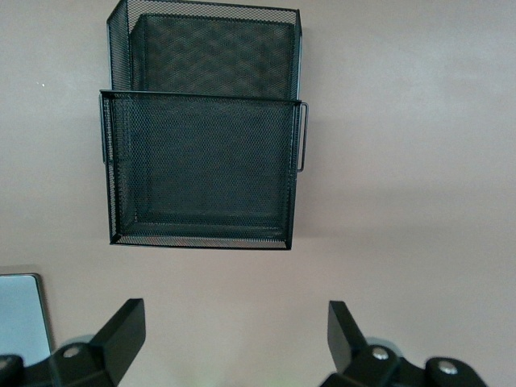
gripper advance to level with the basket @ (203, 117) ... 34.4 centimeters
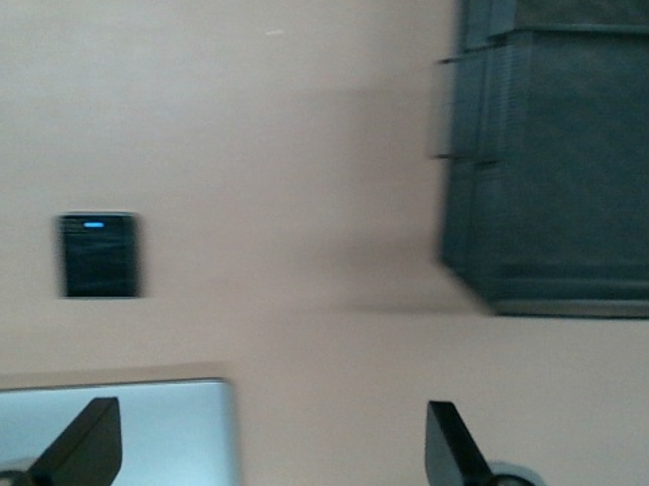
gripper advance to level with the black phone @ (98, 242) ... 33.9 centimeters
